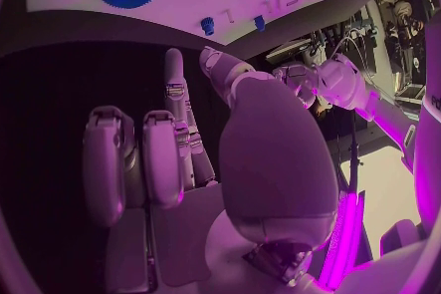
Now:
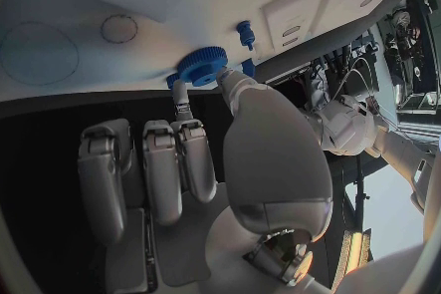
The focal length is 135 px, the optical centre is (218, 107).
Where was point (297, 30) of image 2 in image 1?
out of view
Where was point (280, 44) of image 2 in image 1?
[284, 3]
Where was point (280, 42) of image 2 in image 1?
[284, 1]
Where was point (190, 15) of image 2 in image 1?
out of view
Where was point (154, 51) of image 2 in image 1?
out of view
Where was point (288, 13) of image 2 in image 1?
out of view
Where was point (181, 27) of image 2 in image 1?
out of view
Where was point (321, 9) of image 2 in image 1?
out of view
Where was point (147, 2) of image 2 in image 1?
out of view
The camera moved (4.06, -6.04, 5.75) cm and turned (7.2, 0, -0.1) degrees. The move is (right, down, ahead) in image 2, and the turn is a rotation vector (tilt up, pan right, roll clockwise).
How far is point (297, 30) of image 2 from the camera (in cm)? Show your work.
Same point in image 1: out of view, so can't triangulate
Depth by eye ≈ 15.0 cm
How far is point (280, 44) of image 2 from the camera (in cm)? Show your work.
Same point in image 1: (284, 3)
Lens distortion: too large to triangulate
Depth by eye ≈ 17.9 cm
